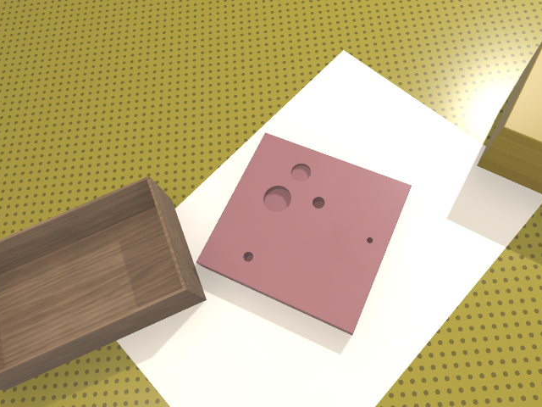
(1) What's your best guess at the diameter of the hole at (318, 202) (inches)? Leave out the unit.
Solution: 0.5
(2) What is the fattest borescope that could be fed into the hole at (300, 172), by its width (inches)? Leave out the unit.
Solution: 0.7
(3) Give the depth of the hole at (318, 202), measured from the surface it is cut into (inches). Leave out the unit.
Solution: 0.5
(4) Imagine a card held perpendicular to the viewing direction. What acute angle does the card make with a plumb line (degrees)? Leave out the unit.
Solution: 67
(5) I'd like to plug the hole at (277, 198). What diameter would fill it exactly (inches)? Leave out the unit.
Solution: 1.0
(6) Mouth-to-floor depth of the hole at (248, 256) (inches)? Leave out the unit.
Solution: 0.5
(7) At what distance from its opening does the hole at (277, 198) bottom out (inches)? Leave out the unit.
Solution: 0.3
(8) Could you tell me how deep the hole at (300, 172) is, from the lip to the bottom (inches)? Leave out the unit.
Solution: 0.2
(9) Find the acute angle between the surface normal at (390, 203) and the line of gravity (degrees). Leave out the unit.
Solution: 0
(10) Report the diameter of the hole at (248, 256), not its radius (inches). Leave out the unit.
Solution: 0.4
